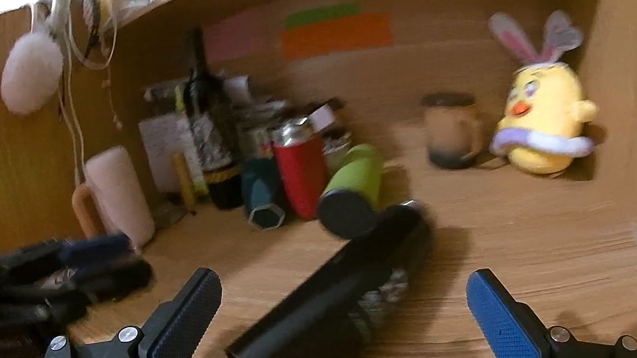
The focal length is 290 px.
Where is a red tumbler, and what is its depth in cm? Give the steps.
Position in the image: (301, 174)
Endpoints: (280, 174), (325, 161)
Apparent span = √((325 - 280)² + (174 - 161)²) = 47 px
Real span ≈ 5.7 cm
Depth = focal length · real span / apparent span = 290 · 5.7 / 47 = 35.2 cm
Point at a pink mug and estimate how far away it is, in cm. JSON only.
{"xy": [117, 196], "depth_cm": 31.9}
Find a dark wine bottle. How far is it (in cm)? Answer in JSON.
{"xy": [209, 123], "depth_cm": 38.1}
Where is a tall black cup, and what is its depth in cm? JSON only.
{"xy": [330, 301], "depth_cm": 15.8}
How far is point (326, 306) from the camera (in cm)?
15.5
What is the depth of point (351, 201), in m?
0.301
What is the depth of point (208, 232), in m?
0.388
